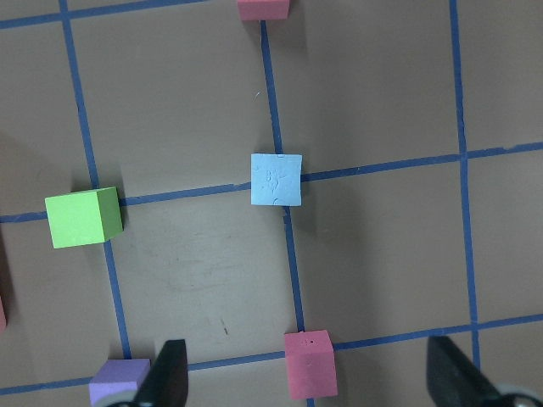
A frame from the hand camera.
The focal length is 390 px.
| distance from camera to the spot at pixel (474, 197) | 52cm |
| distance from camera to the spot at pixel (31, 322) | 53cm |
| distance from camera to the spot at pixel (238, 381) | 54cm |
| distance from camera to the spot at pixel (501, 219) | 53cm |
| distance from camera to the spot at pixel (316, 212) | 52cm |
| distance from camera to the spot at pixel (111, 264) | 52cm |
